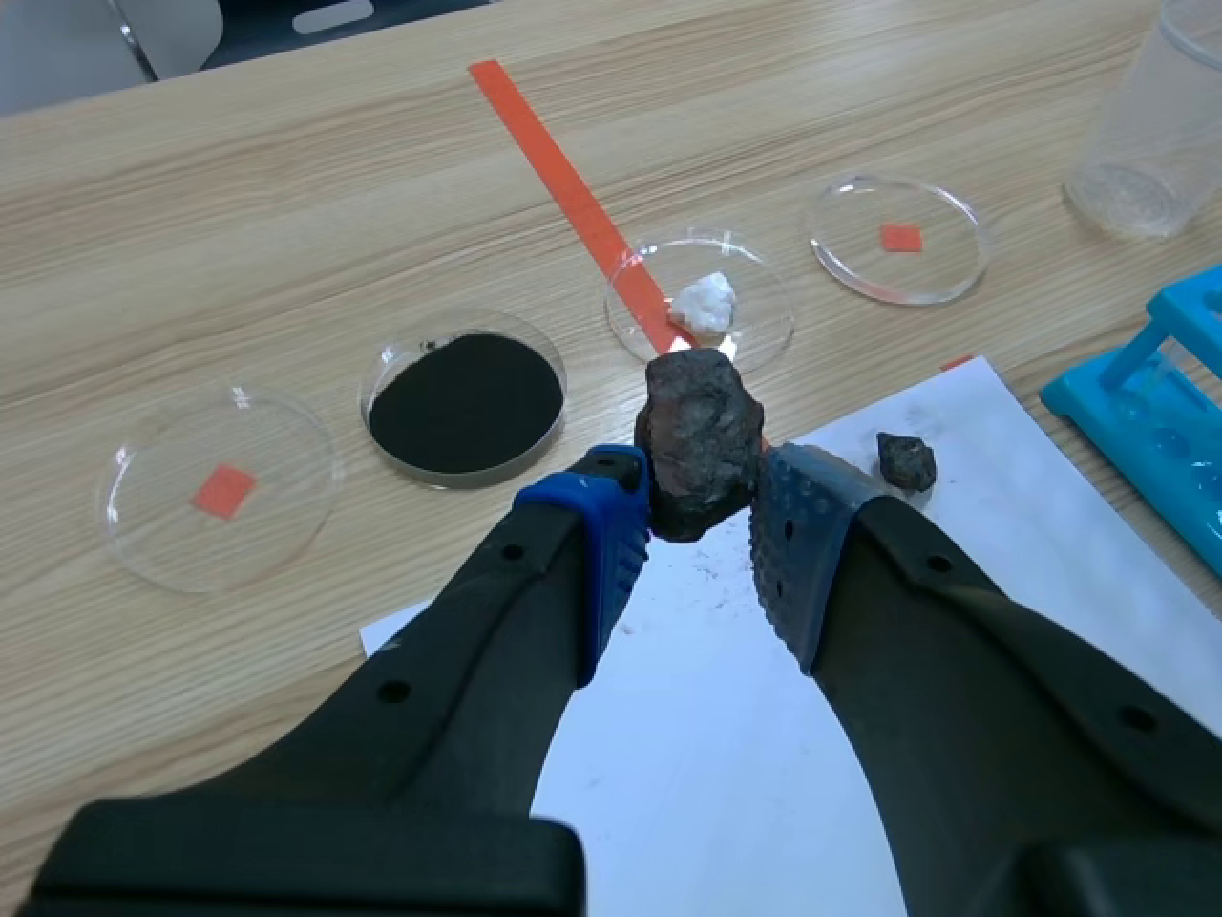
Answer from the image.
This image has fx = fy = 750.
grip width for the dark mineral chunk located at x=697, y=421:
2.4 centimetres
